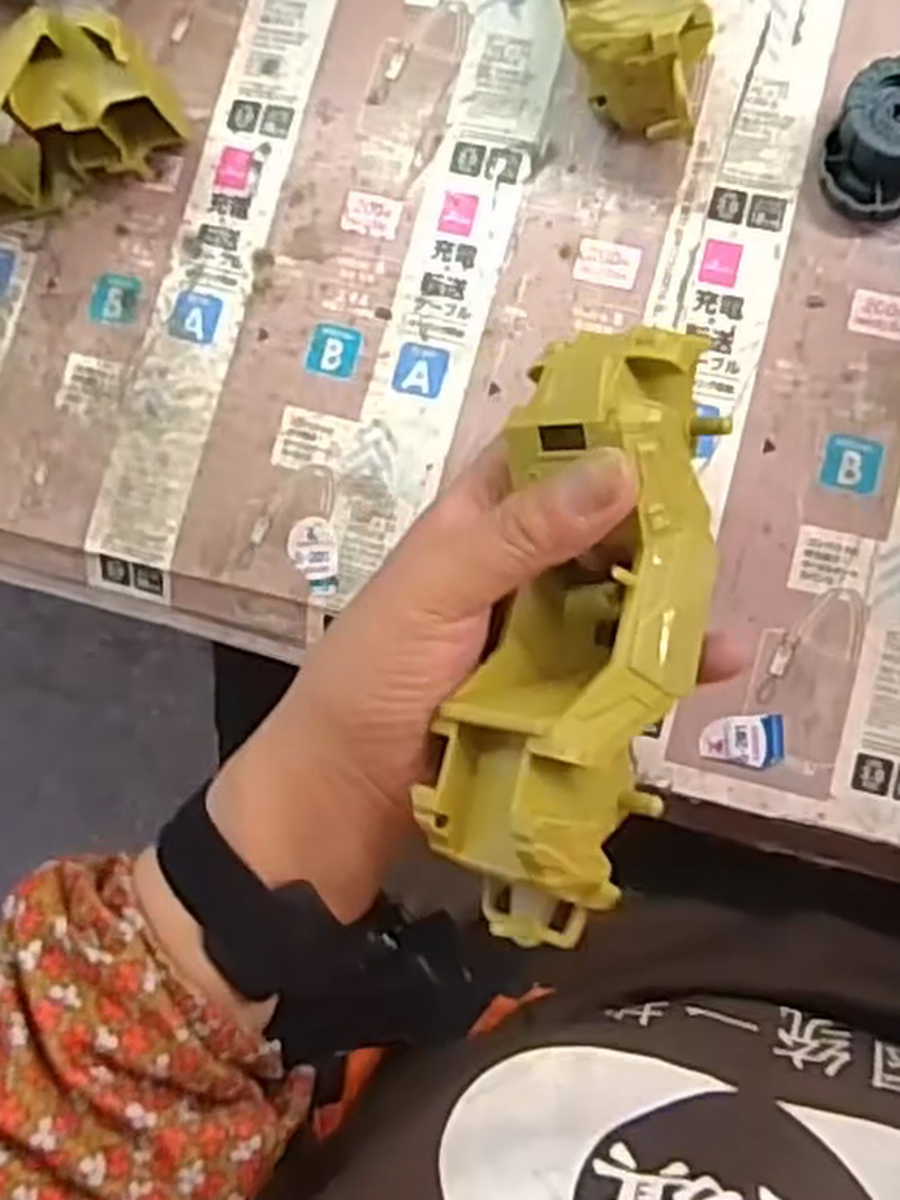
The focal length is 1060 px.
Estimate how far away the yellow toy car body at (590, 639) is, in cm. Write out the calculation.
Endpoints: (656, 327), (504, 939)
True span ≈ 18.0 cm
Apparent span = √((656 - 504)² + (939 - 327)²) = 631 px
Depth = focal length × true span / apparent span = 1060 × 18.0 / 631 = 30.2 cm
